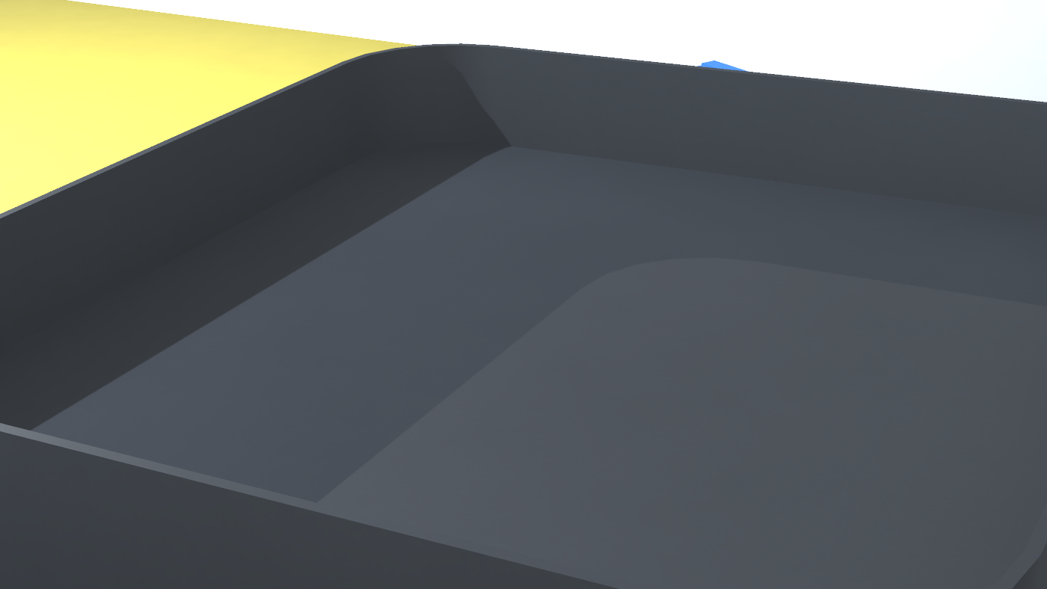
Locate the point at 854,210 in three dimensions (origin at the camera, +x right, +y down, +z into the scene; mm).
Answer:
(80, -20, 410)

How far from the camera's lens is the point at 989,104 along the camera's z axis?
39.9 centimetres

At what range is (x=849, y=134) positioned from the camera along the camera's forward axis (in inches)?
16.45

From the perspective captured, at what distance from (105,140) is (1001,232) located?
7.347ft

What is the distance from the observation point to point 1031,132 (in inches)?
15.61

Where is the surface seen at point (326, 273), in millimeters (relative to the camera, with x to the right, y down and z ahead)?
(-45, -5, 383)

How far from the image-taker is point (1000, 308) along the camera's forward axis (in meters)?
0.353

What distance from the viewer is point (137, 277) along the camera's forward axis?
38.4 cm

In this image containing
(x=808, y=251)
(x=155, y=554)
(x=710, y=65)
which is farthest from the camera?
(x=710, y=65)

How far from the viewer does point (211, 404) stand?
1.061 ft

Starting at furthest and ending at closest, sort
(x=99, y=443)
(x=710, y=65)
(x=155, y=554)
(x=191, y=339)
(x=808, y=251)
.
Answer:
(x=710, y=65) > (x=808, y=251) > (x=191, y=339) > (x=99, y=443) > (x=155, y=554)

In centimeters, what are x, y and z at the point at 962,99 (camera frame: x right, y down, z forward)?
(10.4, -4.6, 40.1)

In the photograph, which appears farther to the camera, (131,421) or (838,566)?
(131,421)

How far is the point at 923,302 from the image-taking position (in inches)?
14.08

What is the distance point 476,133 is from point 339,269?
96 mm

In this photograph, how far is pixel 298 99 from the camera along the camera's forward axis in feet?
1.408

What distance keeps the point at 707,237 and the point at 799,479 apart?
0.382 ft

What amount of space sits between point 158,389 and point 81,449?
0.082m

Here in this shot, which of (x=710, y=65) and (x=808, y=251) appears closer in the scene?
(x=808, y=251)

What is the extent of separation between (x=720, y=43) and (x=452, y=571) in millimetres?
2488

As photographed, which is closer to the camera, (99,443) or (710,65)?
(99,443)

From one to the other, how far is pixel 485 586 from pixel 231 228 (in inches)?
8.28

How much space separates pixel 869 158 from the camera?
0.418 m
